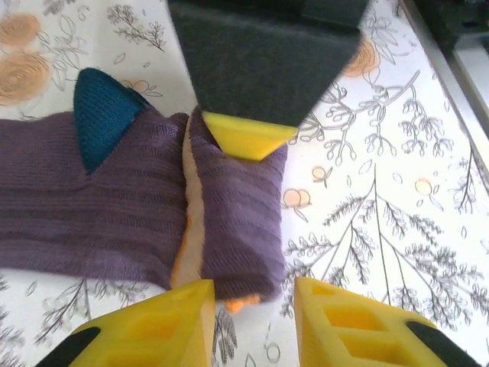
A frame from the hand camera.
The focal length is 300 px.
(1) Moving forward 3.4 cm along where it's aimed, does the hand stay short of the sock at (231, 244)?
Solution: no
